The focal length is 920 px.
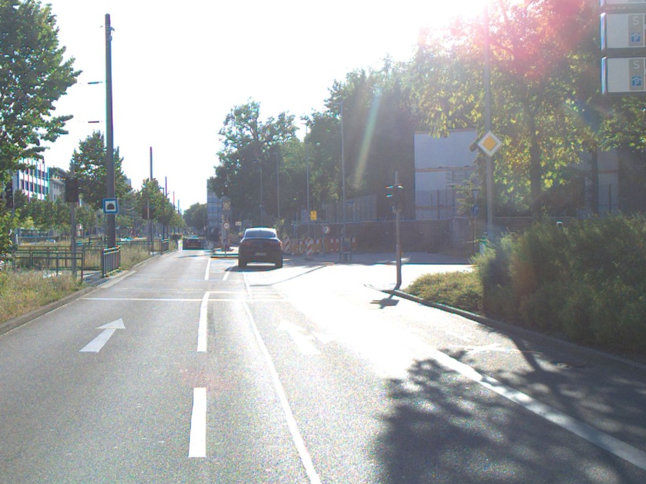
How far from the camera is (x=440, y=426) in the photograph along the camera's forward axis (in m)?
7.55

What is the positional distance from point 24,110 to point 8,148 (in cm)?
116

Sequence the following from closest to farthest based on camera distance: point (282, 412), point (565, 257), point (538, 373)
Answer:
1. point (282, 412)
2. point (538, 373)
3. point (565, 257)

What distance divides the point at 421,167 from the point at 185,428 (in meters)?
66.0

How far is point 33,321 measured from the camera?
15.9 metres

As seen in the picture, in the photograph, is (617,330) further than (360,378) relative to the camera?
Yes

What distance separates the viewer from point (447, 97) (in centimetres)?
2324

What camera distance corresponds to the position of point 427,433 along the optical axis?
734 cm

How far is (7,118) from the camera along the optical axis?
61.1 ft

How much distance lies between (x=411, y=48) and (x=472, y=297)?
7317 millimetres

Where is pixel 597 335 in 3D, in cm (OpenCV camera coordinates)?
(379, 124, 1302)

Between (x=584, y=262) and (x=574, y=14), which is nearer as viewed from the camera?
(x=584, y=262)

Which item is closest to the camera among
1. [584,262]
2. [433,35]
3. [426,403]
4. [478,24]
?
[426,403]

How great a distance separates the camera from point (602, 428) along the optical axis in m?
7.58

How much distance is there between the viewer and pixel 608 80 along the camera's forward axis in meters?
12.6

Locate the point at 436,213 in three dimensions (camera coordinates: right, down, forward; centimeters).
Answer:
(880, -215, 7222)

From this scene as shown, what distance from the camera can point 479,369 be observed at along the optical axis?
36.0 ft

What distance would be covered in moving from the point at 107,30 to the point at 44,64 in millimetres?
18332

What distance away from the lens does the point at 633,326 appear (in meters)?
11.9

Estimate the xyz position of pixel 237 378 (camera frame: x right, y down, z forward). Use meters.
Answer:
(-0.92, 1.40, 9.93)

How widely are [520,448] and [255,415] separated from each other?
2.26 m

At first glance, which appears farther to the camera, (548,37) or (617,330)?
(548,37)

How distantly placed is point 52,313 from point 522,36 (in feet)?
43.9
